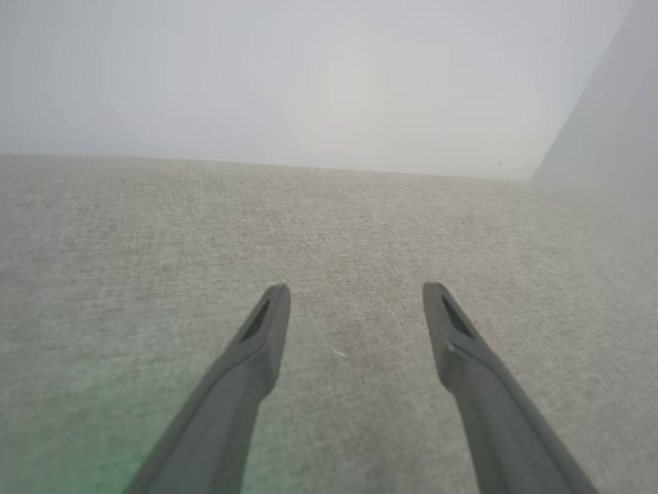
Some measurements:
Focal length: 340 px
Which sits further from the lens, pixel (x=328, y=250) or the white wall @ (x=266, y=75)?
the white wall @ (x=266, y=75)

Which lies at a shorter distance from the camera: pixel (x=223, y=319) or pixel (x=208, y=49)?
pixel (x=223, y=319)

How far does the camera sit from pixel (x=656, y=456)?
10.9cm

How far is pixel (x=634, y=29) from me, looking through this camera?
47.0cm

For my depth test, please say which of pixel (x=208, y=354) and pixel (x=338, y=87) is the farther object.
pixel (x=338, y=87)

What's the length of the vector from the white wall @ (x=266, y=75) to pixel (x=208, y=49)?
6.1cm

